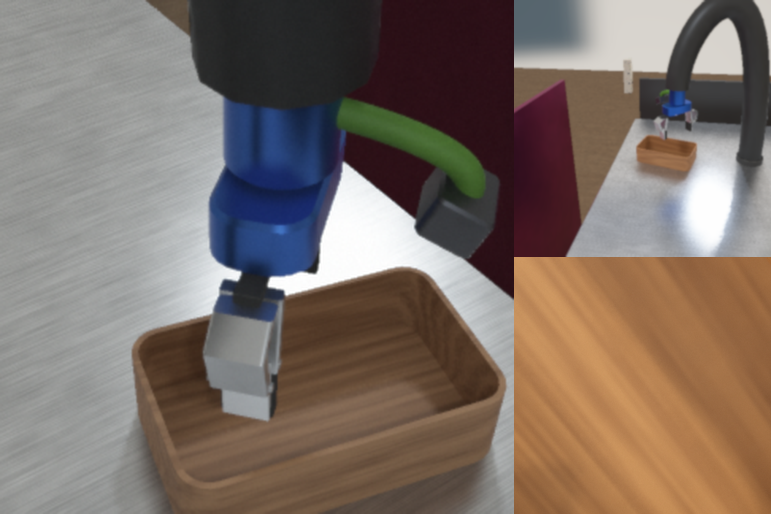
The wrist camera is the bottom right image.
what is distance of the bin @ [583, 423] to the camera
7.8 inches
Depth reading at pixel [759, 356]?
7.5 inches
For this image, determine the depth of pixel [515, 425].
7.8 inches
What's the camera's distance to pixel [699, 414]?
7.7 inches
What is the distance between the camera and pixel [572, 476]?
8.0 inches
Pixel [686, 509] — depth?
8.1 inches
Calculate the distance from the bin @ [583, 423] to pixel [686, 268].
2.0 inches
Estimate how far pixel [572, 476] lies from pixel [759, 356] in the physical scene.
2.4 inches
